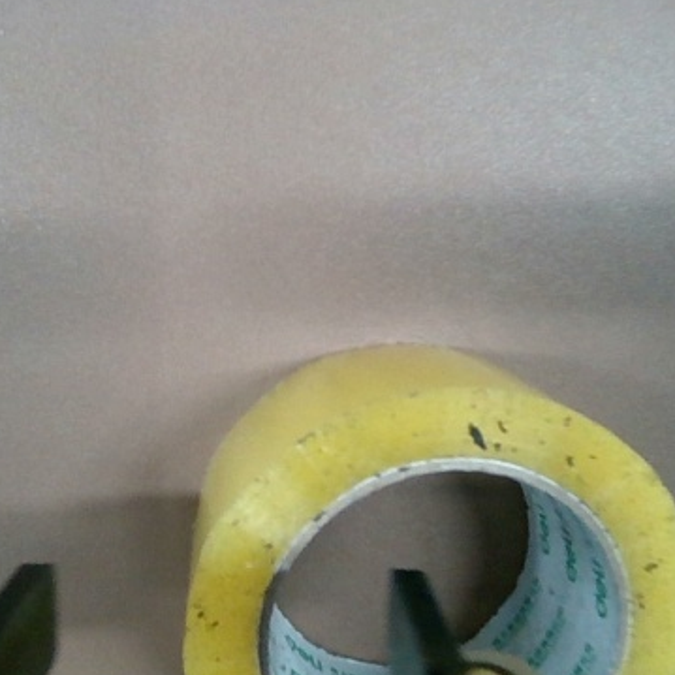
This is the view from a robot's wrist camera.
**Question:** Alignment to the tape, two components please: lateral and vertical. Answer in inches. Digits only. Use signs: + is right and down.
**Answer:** [3.3, -0.2]

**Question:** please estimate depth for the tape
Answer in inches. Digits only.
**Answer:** 6.2

